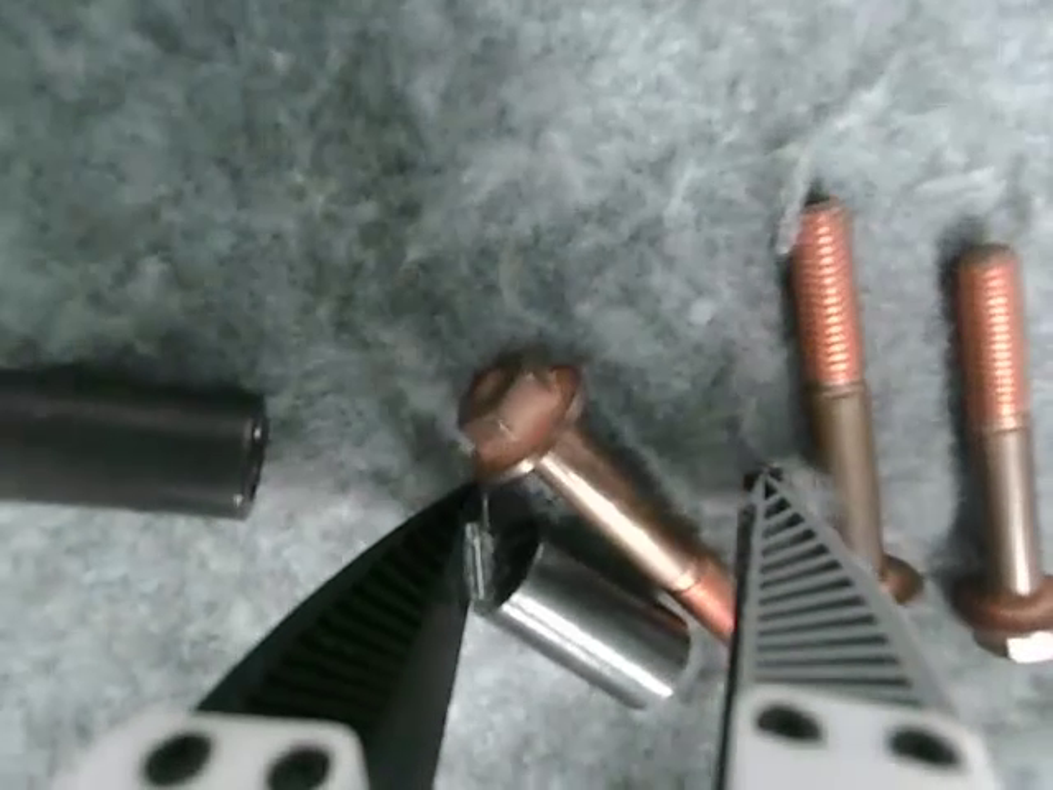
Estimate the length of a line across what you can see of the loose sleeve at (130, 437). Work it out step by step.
True size ≈ 2.0 cm
Opposite edges: (125, 508), (136, 373)
Size in the image = sqrt((136 - 125)^2 + (508 - 373)^2) = 135 px
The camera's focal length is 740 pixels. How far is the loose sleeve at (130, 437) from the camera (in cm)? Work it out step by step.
Distance = focal length * true size / size in the image = 740 * 2.0 / 135 = 11.0 cm
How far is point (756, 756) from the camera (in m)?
0.070
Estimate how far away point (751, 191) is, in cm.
11.6
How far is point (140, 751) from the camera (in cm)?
7.1
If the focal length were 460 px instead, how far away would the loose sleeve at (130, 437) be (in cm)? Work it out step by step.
Distance = focal length * true size / size in the image = 460 * 2.0 / 135 = 6.8 cm
